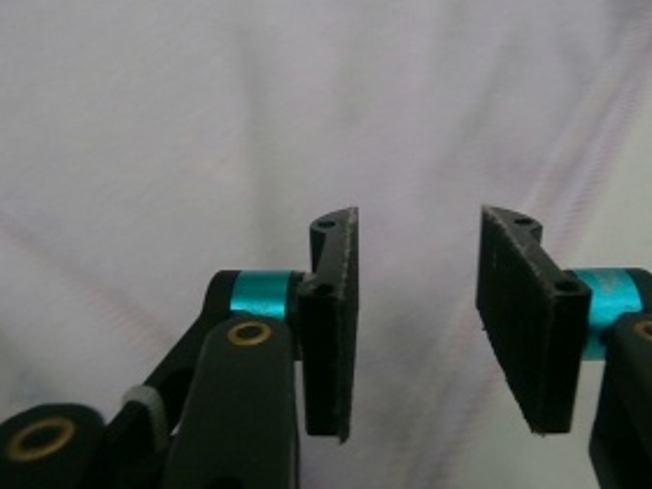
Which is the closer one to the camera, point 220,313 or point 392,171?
point 220,313

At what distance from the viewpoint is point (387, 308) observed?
0.144 meters

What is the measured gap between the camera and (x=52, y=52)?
0.242 meters

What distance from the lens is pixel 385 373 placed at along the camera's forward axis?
5.29 inches

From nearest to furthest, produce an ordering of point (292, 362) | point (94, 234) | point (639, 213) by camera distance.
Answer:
point (292, 362) → point (639, 213) → point (94, 234)

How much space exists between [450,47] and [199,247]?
0.416 feet

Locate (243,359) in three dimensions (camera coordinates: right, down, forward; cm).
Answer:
(-1.0, 1.4, 6.5)

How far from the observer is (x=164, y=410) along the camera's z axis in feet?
0.224

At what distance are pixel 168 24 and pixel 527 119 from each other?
170mm

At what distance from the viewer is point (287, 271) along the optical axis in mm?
87

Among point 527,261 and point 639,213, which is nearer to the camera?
point 527,261

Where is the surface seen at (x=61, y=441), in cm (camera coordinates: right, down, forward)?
(-2.8, 2.1, 5.6)

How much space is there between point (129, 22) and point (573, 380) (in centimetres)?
25.2

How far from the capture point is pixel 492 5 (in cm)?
21.1

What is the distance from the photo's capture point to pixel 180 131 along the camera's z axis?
0.198m

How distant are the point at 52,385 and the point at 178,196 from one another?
0.069 metres

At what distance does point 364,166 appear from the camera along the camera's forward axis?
17.4 cm

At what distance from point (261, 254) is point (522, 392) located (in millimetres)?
100

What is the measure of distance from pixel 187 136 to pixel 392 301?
0.346 feet

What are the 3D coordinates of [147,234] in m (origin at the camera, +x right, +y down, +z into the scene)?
(-0.059, -0.004, 0.174)

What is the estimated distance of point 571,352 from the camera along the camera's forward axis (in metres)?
0.070

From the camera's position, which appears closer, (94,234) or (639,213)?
(639,213)

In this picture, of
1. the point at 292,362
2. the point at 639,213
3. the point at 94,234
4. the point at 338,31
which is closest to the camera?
the point at 292,362
